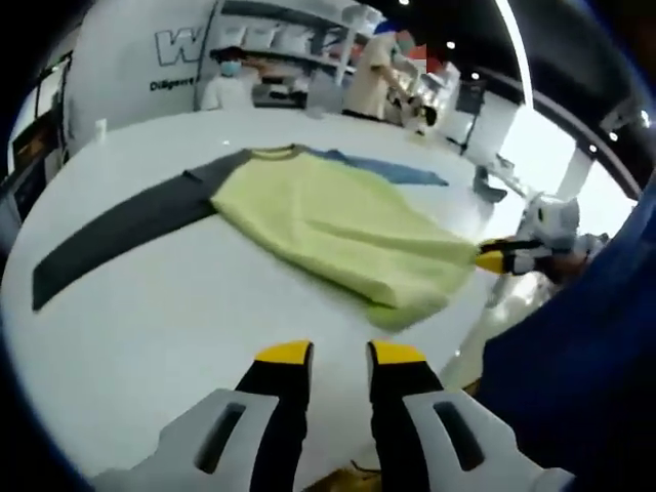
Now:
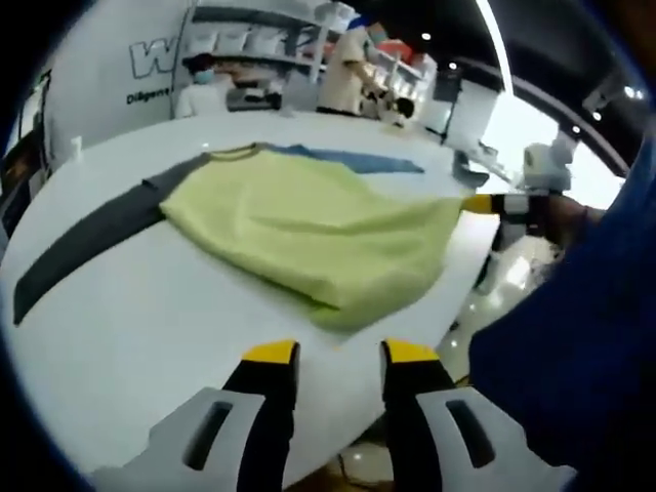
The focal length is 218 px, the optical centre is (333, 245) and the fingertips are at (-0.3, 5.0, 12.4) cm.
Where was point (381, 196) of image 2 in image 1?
[416, 208]
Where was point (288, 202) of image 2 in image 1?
[336, 208]
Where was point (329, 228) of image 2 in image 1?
[376, 236]
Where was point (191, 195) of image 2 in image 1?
[241, 192]
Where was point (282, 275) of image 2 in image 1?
[346, 278]
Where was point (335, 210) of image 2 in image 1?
[377, 219]
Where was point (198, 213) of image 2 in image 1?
[252, 211]
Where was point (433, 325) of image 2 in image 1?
[456, 331]
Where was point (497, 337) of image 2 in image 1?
[505, 346]
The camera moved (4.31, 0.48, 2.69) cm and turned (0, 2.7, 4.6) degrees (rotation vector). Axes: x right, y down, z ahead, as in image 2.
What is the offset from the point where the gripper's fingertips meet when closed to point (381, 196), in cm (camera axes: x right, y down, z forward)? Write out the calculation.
Match in image 1: (416, 208)
Lens distortion: too large to triangulate
Estimated depth ≈ 33.5 cm
Right of the camera ≈ 7.7 cm
Down from the camera ≈ -7.9 cm
From the fingertips = (right, down, depth) − fingertips = (7.7, -7.9, 33.5) − (-0.3, 5.0, 12.4) = (8.0, -12.9, 21.1) cm
Would the fingertips close on that exact spot? no
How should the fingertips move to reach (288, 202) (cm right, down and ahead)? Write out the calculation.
Match in image 1: (336, 208)
Lens distortion: small
Without the rotation = (336, 208) rotated by (0, -2.7, -4.6) degrees = (323, 208)
Shift in x = 323 − 288 = 35 px
Pixels from centre = 323 − 333 = -10 px
Depth = (focal length × move right − pixels from centre × move ahead) / shift = (218 × 4.31 − (-10) × 2.69) / 35 = (939.58 − (-26.9)) / 35 = 966.48 / 35 = 27.6 cm
Right of the camera ≈ -5.8 cm
Down from the camera ≈ -5.6 cm
From the fingertips = (right, down, depth) − fingertips = (-5.8, -5.6, 27.6) − (-0.3, 5.0, 12.4) = (-5.5, -10.6, 15.2) cm
Would the fingertips close on that exact spot? no
